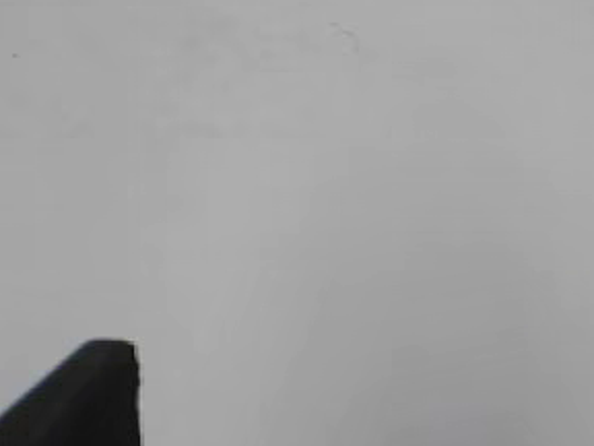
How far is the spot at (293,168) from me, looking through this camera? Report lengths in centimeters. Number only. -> 43.7
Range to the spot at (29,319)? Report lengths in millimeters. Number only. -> 394
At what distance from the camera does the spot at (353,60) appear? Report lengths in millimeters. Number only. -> 475
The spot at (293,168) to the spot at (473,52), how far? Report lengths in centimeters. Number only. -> 11.2
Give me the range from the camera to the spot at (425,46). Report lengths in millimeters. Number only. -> 482
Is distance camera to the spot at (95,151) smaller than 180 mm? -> no
